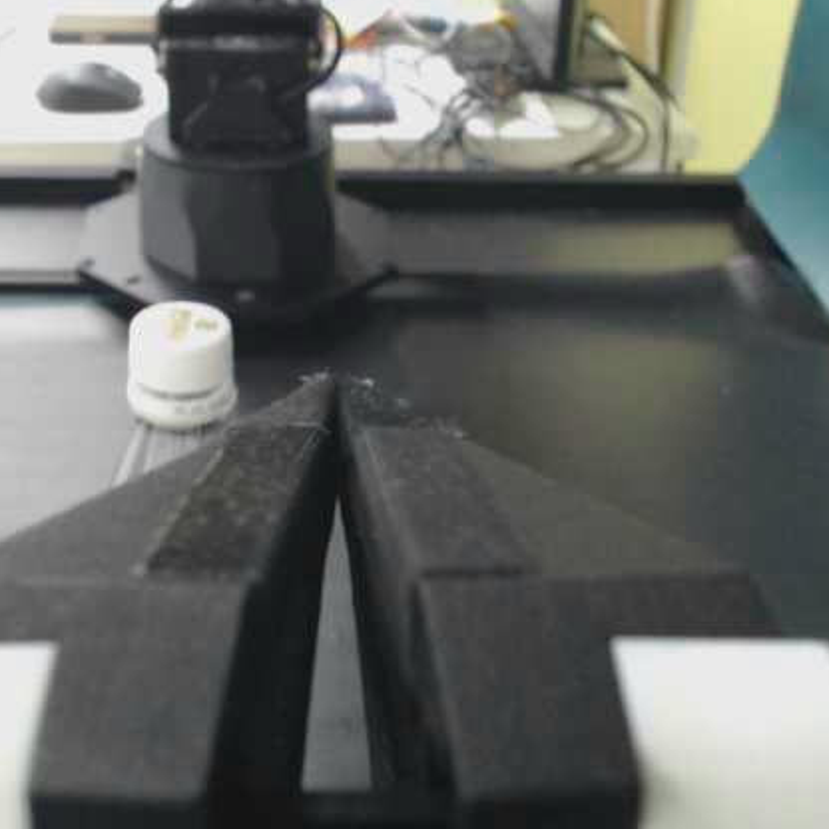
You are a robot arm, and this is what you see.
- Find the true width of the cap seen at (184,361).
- ~32 millimetres
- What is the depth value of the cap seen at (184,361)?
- ~375 millimetres
